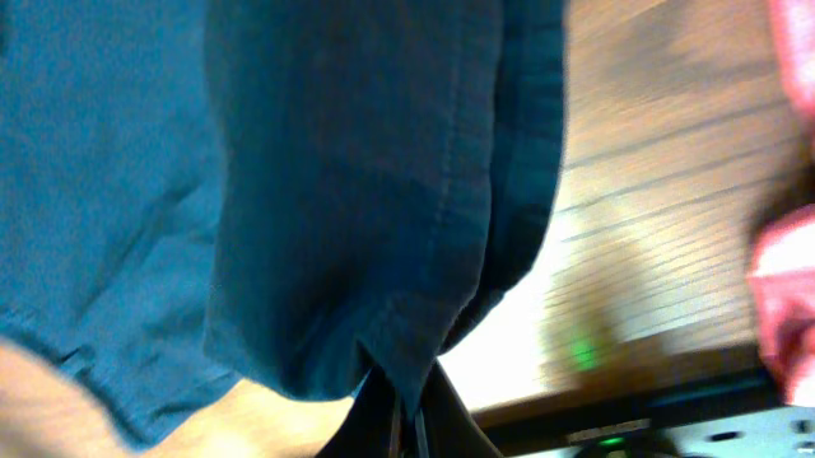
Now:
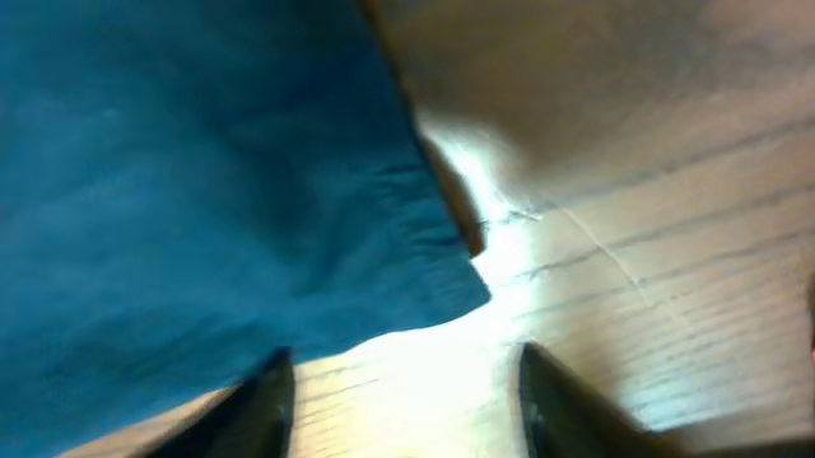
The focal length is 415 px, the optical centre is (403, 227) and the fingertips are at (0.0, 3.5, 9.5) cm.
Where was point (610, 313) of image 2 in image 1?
[611, 243]
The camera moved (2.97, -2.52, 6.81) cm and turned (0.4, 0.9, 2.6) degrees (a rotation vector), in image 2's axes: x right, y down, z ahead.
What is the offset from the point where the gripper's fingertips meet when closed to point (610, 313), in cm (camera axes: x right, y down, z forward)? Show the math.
Match in image 1: (611, 243)
Lens distortion: small
With the camera's turn undone = (611, 243) rotated by (-0.4, -0.9, -2.6) degrees = (604, 237)
Disparity in y = 237 - 313 = -76 px
Pixels from centre = 237 - 227 = 10 px
Depth = (focal length * move down - pixels from centre * move ahead) / disparity = (415 * (-2.52) - 10 * 6.81) / (-76) = (-1045.8 - 68.1) / (-76) = -1113.9 / (-76) = 14.7 cm
Right of the camera = (x - centre x) * depth / focal length = (610 - 403) * 14.7 / 415 = 7.3 cm
Down from the camera = (y - centre y) * depth / focal length = (313 - 227) * 14.7 / 415 = 3.0 cm
Offset = (right, down, depth) - fingertips = (7.3, 3.0, 14.7) - (0.0, 3.5, 9.5) = (7.3, -0.5, 5.2) cm
Between the fingers? no
